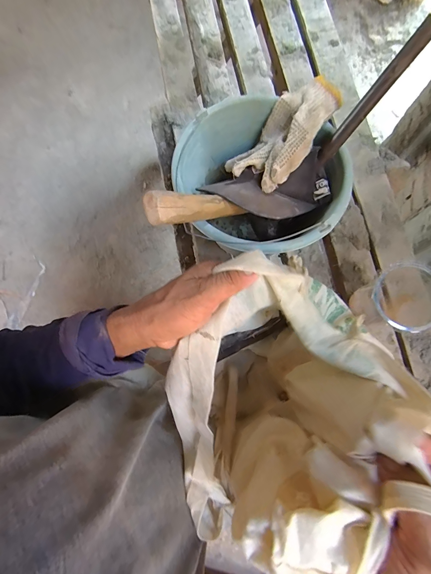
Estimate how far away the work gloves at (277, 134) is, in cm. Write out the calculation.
Opposite edges: (320, 75), (236, 177)
True size ≈ 19.2 cm
Size in pixels = √((320 − 236)² + (177 − 75)²) = 132 px
Focal length ≈ 300 px
Depth = focal length × true size ÷ size in pixels = 300 × 19.2 ÷ 132 = 43.6 cm
